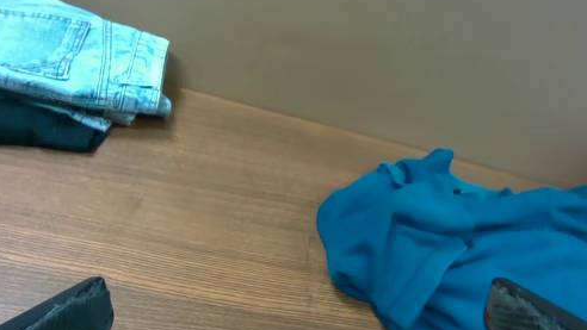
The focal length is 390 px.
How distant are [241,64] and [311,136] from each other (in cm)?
14.8

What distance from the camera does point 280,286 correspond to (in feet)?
1.052

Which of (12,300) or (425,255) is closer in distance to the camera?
(12,300)

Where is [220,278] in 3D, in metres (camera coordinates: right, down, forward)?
(-0.058, 0.090, 0.310)

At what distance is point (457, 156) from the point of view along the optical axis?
66.4cm

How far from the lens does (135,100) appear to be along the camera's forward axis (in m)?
0.427

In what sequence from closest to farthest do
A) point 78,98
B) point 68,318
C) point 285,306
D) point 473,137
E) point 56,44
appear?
point 68,318, point 285,306, point 78,98, point 56,44, point 473,137

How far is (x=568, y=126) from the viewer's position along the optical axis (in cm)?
63.0

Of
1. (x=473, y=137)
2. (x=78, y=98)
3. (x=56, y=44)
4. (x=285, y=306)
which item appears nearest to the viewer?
(x=285, y=306)

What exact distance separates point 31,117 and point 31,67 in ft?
0.232

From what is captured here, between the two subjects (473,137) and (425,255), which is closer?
(425,255)

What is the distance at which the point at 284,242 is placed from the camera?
367mm

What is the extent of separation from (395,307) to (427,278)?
35 mm

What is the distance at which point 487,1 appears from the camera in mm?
516

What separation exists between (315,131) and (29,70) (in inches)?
14.45

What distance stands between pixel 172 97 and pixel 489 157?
0.533 metres

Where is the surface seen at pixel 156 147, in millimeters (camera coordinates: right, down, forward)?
(-153, -20, 438)

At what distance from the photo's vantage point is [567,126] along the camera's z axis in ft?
2.067

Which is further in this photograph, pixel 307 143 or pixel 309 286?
pixel 307 143

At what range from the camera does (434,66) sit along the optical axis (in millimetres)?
570

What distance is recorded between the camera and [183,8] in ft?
1.724

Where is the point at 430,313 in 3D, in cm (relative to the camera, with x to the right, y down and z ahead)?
(11.3, 12.4, 31.9)

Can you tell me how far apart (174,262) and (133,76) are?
0.794ft
